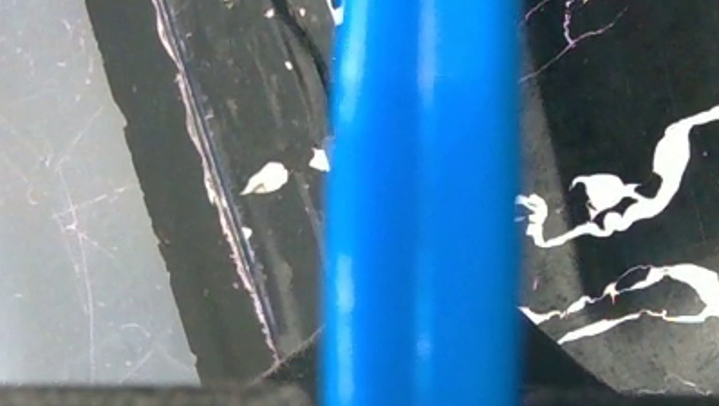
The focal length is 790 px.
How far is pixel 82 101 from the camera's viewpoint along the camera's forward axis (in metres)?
0.452

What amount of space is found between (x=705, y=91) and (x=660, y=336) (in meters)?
0.084

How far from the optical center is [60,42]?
461 millimetres

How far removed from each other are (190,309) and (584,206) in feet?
0.709

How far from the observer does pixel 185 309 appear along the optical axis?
40.8cm

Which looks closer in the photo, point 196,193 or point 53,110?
point 196,193

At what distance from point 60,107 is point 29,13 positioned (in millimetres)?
65

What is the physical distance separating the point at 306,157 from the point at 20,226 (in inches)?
9.09

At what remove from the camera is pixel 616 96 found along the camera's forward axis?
0.262m

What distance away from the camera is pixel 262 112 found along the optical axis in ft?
1.216

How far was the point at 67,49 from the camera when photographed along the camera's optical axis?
0.458 m

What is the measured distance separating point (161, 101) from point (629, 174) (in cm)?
24.7

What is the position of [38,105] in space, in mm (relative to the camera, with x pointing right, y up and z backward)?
(-186, 58, -478)

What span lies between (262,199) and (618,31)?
184mm

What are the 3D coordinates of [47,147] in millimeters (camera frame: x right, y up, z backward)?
(-179, 34, -475)

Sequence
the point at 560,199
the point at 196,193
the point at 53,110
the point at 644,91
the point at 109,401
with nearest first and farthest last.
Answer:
the point at 109,401 → the point at 644,91 → the point at 560,199 → the point at 196,193 → the point at 53,110

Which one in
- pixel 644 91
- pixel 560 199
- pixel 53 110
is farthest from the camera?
pixel 53 110

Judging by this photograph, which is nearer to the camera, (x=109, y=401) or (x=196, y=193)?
(x=109, y=401)

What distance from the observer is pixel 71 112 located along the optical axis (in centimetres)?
45.9

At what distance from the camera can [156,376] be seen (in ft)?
1.396

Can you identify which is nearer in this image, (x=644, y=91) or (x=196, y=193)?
(x=644, y=91)

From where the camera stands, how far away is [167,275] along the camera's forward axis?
41.5 centimetres

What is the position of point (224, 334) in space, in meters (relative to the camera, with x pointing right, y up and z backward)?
(-0.063, -0.063, -0.390)
